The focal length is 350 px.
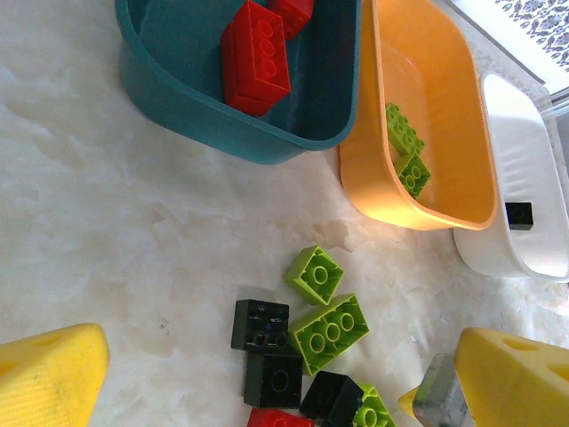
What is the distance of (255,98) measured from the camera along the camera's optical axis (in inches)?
9.98

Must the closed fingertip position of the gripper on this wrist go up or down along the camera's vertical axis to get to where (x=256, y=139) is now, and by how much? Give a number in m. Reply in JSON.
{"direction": "up", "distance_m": 0.083}

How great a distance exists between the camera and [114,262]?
0.20m

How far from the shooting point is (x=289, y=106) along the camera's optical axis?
0.30 meters

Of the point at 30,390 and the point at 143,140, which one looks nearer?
the point at 30,390

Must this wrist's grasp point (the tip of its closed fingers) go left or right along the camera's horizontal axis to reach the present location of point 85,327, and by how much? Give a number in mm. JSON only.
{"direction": "left", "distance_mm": 49}

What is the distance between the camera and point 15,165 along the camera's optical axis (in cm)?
18.8

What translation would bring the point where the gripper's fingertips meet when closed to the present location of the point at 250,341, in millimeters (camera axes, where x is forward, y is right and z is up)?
(123, -18, -43)

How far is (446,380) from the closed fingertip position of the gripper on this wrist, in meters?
0.13

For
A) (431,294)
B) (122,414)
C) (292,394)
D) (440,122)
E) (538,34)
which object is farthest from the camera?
(538,34)

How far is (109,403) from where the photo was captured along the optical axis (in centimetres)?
18.6

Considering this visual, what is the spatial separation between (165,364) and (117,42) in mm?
213

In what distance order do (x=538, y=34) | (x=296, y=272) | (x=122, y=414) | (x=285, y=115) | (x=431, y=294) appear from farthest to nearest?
(x=538, y=34), (x=431, y=294), (x=285, y=115), (x=296, y=272), (x=122, y=414)

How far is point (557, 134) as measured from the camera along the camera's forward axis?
69.0 centimetres

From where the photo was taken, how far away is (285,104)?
0.30 m

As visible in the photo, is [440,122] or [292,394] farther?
[440,122]

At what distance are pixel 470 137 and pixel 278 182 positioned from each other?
230 millimetres

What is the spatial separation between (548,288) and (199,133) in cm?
54.6

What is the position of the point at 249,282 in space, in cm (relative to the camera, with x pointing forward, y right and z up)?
(24.8, -2.1, -4.7)

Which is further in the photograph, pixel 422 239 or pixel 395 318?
pixel 422 239

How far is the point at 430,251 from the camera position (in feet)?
1.22

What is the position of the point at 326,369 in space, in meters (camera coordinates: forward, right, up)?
(0.265, 0.037, -0.116)

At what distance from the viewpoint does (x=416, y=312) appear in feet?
1.10

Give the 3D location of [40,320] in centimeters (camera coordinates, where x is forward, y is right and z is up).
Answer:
(17.8, -12.3, -5.4)

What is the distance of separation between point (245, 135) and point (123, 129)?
80mm

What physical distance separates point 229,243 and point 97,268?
0.09 m

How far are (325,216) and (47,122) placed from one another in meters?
0.21
